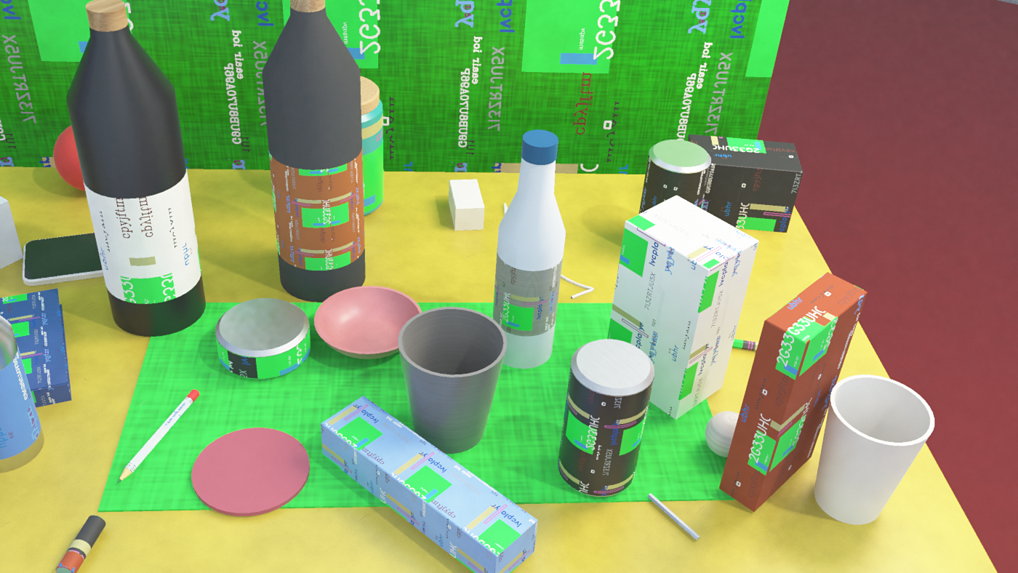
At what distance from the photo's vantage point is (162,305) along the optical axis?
966 mm

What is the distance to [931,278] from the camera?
227.1 cm

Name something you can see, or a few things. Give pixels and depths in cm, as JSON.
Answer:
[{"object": "pencil", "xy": [159, 434], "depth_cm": 87.4}, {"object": "can", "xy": [604, 417], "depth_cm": 80.0}]

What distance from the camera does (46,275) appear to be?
3.407 ft

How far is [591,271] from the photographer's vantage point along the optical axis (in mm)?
1117

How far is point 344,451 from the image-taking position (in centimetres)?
84.6

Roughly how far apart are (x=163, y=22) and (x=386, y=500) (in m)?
0.72

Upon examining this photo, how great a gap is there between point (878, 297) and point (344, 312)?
1.52 meters

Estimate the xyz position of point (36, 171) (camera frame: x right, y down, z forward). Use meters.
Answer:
(-0.552, -0.134, 1.206)

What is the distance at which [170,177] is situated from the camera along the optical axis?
904mm

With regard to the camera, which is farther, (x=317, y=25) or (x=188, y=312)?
(x=188, y=312)

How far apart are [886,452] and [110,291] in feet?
2.28

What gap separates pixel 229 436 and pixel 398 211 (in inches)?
15.30

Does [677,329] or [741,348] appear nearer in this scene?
[677,329]

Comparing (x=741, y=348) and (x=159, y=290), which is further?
(x=741, y=348)

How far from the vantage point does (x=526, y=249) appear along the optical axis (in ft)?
2.95

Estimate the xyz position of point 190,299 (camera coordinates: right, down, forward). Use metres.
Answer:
(-0.304, 0.013, 0.987)

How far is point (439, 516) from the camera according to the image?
78.7cm
